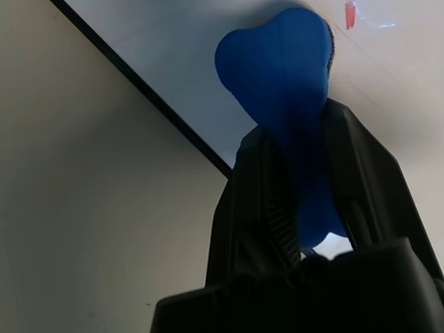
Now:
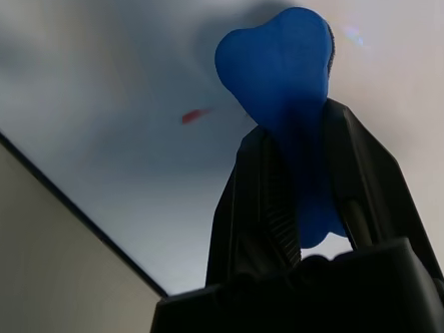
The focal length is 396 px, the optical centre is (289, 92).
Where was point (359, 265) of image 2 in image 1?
on the gripper
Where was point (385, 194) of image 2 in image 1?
on the gripper
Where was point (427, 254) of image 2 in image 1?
on the gripper
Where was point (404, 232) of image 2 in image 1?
on the gripper
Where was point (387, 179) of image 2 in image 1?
on the gripper
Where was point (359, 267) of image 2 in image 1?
on the gripper
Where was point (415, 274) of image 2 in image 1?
on the gripper
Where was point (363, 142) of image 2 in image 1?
on the gripper
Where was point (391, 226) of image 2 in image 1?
on the gripper
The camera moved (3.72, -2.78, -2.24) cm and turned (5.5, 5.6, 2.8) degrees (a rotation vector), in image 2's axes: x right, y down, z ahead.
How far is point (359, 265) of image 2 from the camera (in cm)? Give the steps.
In image 1: it moves with the camera, so can't triangulate
Depth ≈ 6.3 cm
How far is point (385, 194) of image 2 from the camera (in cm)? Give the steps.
In image 1: it moves with the camera, so can't triangulate
Depth ≈ 8.8 cm
